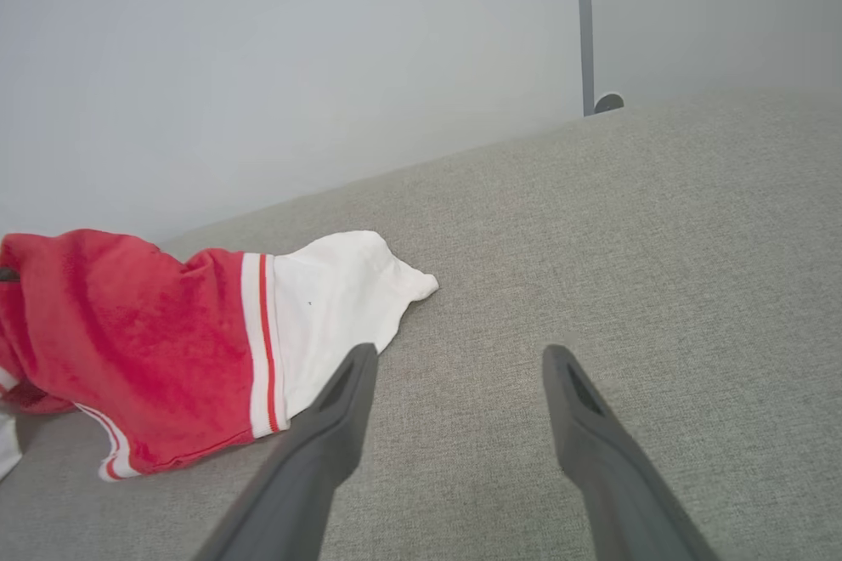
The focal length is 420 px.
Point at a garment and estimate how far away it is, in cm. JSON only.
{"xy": [150, 336], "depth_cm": 23.5}
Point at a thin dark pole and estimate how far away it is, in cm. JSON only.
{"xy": [584, 46], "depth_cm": 54.6}
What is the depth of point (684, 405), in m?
0.190
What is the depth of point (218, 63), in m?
0.496
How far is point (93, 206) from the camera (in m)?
0.603
